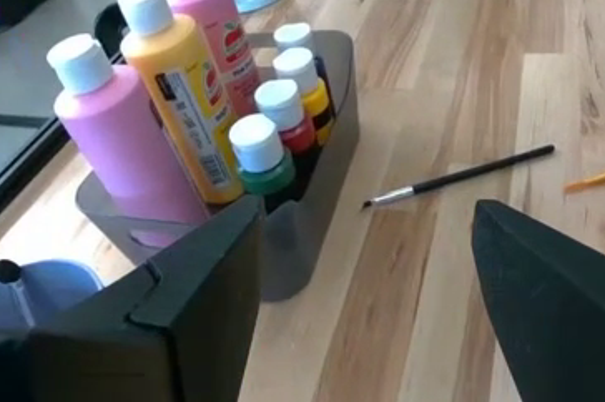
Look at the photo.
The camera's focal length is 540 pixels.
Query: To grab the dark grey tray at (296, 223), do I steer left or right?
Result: left
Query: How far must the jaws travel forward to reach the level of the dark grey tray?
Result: 0.171 m
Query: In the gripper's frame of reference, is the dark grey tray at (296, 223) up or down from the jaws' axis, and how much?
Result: 0.093 m down
